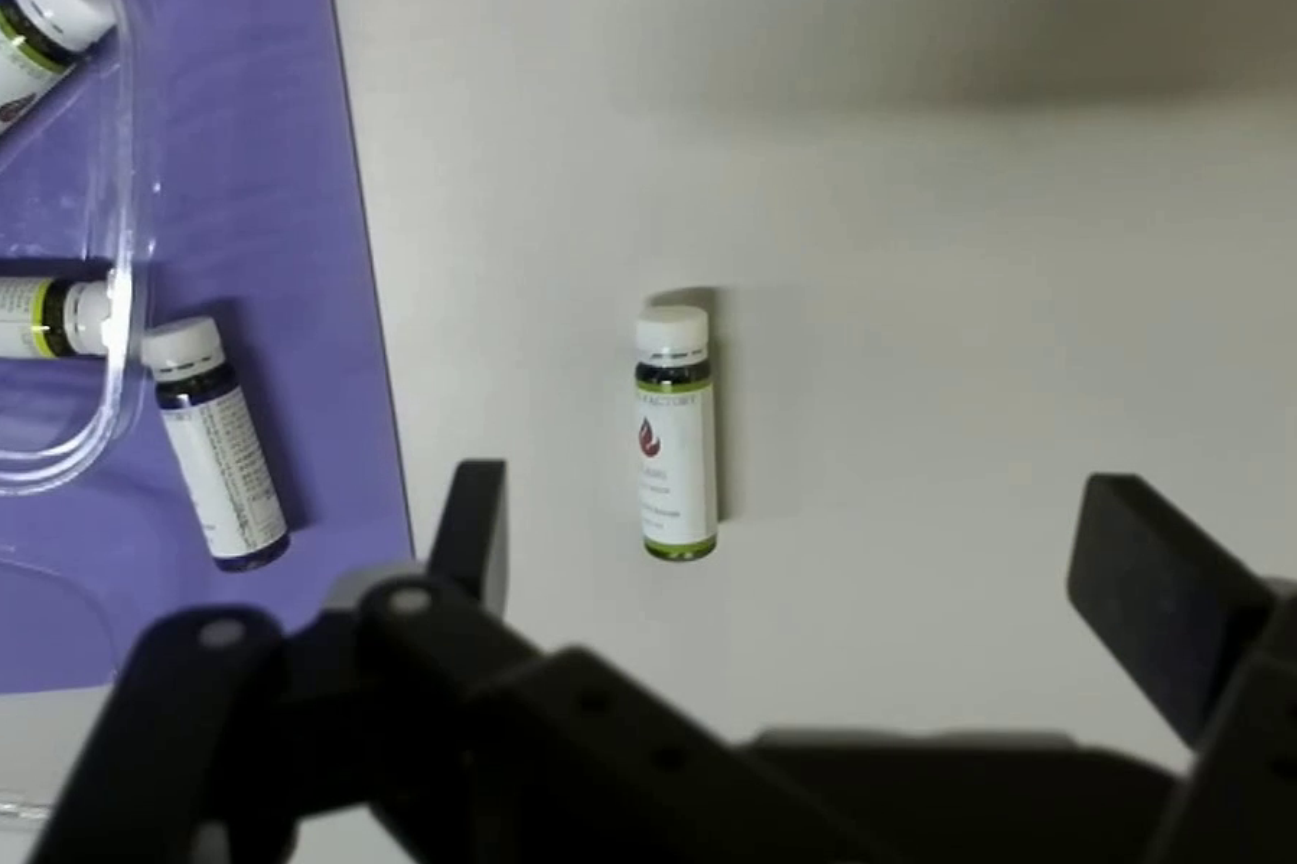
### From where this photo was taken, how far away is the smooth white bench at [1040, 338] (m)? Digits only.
0.334

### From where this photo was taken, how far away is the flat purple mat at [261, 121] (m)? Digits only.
0.310

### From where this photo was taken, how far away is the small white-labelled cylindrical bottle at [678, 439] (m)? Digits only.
0.319

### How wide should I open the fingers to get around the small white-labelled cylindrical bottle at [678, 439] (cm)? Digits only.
2.5

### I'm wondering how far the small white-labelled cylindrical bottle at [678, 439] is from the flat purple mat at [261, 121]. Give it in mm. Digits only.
155

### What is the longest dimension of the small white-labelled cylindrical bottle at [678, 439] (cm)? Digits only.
8.1

